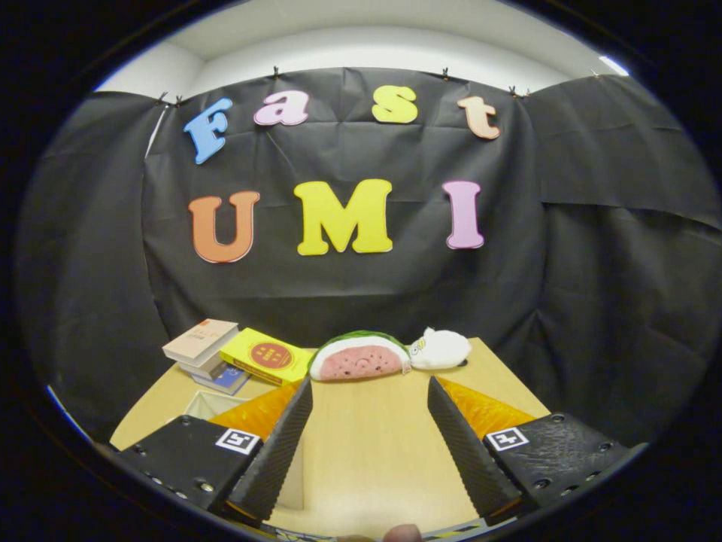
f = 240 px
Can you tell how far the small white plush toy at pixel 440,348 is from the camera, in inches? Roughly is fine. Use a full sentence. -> The camera is separated from the small white plush toy at pixel 440,348 by 25 in.
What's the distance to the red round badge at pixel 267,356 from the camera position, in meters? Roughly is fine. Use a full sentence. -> The distance from the camera to the red round badge at pixel 267,356 is 0.65 m.
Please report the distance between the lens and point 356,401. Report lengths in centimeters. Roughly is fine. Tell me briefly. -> The distance from the camera to point 356,401 is 54 cm.
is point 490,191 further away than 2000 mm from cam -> no
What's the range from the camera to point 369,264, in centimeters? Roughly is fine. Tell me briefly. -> The range from the camera to point 369,264 is 91 cm.
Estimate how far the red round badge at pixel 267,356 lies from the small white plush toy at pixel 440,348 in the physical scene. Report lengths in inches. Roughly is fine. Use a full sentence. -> A straight line from the small white plush toy at pixel 440,348 to the red round badge at pixel 267,356 would be 20 in long.
